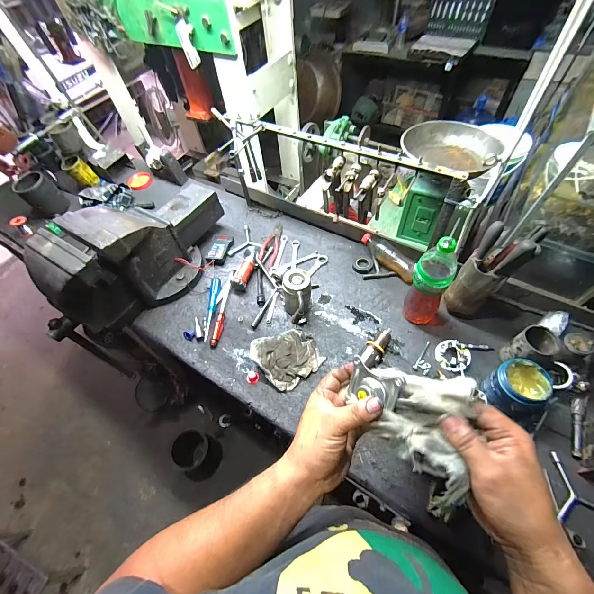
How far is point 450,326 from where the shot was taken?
765 mm

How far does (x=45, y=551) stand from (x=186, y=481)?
2.108 feet

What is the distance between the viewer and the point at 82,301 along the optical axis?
705 mm

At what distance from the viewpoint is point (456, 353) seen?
70.7 centimetres

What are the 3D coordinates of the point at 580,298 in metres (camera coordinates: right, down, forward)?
(0.705, 0.004, 0.742)

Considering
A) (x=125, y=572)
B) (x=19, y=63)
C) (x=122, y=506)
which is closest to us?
(x=125, y=572)

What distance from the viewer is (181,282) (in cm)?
89.1

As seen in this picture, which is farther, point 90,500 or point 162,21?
point 90,500

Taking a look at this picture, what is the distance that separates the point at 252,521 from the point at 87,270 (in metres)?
0.59

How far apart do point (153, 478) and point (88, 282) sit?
3.730 ft

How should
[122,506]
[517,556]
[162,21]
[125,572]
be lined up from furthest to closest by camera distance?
1. [122,506]
2. [162,21]
3. [125,572]
4. [517,556]

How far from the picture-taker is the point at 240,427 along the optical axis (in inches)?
57.50

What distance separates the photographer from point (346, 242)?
960 mm

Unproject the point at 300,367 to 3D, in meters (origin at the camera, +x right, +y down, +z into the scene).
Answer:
(0.008, 0.175, 0.737)

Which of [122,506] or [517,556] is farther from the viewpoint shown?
[122,506]

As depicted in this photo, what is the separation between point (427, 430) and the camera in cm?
32.4

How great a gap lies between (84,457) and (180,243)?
1.30 meters

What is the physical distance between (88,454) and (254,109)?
1.72m

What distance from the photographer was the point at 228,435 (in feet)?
4.77

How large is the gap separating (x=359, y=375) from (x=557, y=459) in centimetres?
51.0

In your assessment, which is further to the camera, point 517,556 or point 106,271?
point 106,271

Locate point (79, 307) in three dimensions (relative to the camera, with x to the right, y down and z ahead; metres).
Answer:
(-0.519, 0.025, 0.714)

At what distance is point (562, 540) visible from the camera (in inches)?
10.33
